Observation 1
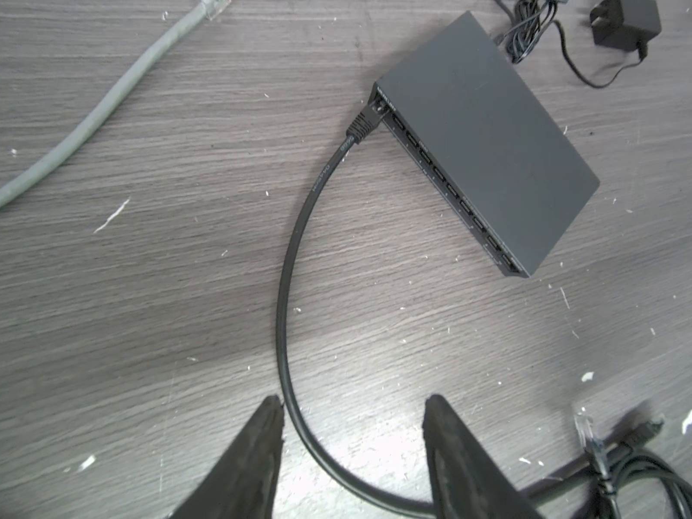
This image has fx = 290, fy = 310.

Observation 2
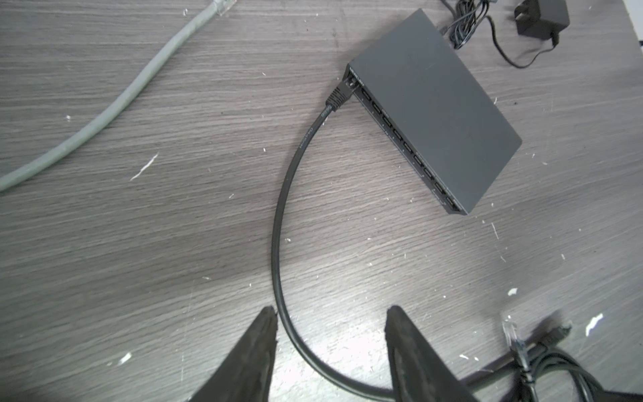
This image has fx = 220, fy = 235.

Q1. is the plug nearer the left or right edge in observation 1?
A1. right

